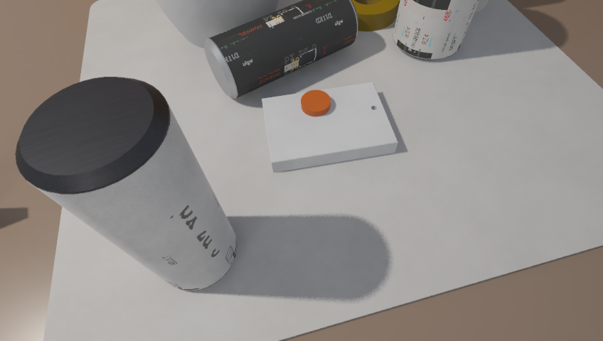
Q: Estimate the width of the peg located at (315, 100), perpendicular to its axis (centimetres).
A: 2.4
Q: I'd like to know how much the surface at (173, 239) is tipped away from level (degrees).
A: 90
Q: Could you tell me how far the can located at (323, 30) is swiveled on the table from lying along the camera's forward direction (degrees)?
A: 60
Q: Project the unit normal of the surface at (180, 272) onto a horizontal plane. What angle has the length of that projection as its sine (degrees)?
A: 90
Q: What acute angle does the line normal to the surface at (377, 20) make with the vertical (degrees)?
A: 90
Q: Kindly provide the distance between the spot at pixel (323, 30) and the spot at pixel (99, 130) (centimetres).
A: 22.5
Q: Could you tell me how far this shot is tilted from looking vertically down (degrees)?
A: 33
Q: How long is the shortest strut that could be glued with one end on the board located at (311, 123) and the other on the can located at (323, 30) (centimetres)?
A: 1.3
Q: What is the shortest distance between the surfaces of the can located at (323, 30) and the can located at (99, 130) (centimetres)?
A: 10.4
